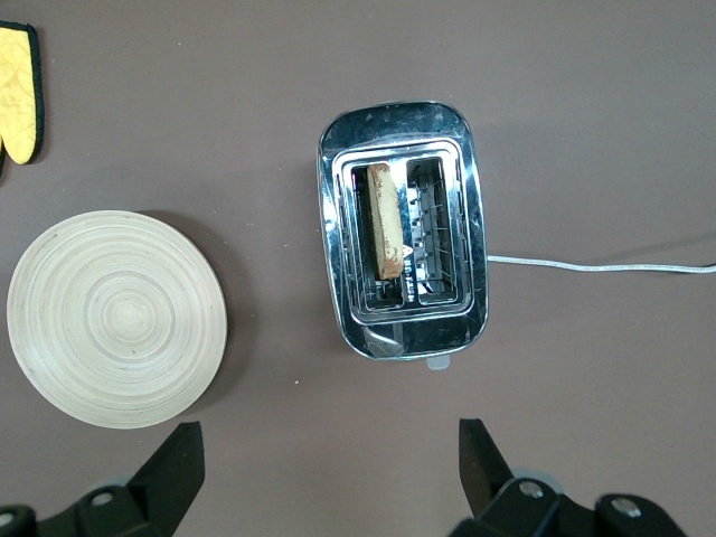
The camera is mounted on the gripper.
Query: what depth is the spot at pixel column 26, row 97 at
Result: ~58.7 cm
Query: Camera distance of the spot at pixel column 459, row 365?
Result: ~61.3 cm
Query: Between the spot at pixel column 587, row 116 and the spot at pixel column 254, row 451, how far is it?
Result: ~66.4 cm
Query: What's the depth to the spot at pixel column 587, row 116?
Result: ~57.4 cm
